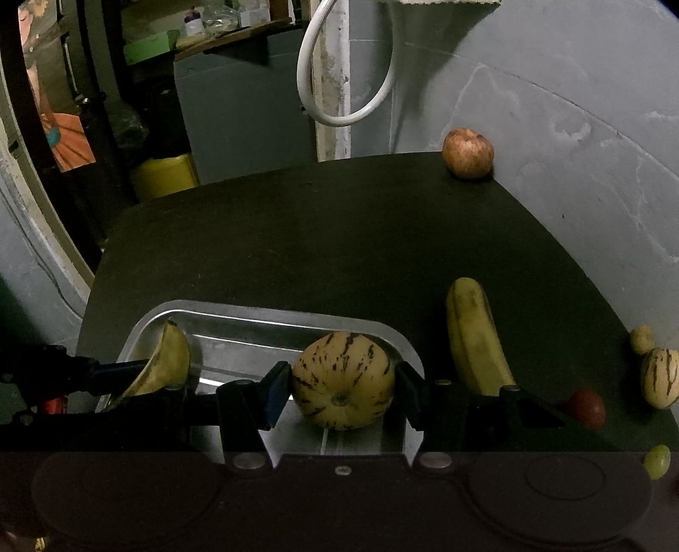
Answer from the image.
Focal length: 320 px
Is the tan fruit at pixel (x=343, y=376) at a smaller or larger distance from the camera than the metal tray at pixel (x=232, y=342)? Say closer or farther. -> Closer
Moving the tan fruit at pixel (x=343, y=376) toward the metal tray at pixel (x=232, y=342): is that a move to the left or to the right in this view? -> Left
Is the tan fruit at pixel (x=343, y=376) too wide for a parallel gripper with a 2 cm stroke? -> Yes
